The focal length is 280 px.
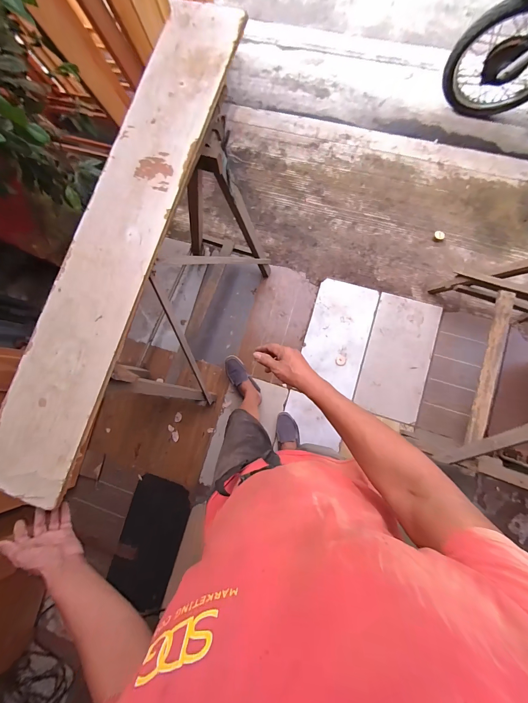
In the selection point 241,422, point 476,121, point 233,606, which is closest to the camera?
point 233,606

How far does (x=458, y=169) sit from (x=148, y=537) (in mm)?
2698

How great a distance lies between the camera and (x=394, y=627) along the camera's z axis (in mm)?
212

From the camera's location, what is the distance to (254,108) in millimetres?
1899

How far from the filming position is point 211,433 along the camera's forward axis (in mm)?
1483

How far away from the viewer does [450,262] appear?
1.532 meters

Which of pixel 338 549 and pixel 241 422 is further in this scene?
pixel 241 422

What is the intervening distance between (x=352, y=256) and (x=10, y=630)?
2.441 m

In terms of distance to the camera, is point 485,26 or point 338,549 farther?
point 485,26

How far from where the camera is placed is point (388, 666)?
197 mm

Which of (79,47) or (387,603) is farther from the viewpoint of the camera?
(79,47)

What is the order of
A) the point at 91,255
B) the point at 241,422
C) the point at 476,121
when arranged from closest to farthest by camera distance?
the point at 91,255
the point at 241,422
the point at 476,121

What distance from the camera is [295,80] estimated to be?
1.880 m

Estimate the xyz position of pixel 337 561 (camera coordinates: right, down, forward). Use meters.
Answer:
(0.063, 0.187, 0.270)

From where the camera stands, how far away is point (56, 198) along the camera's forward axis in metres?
1.009

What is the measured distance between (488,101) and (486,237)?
2.918 ft

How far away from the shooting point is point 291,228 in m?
1.632

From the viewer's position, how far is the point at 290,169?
5.637 feet

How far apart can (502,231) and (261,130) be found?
155.2 cm

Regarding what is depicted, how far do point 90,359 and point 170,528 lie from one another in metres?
1.209

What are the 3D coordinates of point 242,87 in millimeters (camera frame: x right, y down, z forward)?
(-165, -1899, 1897)

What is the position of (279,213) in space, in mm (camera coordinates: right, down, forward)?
(81, -828, 1631)

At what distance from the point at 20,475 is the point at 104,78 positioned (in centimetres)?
150.1
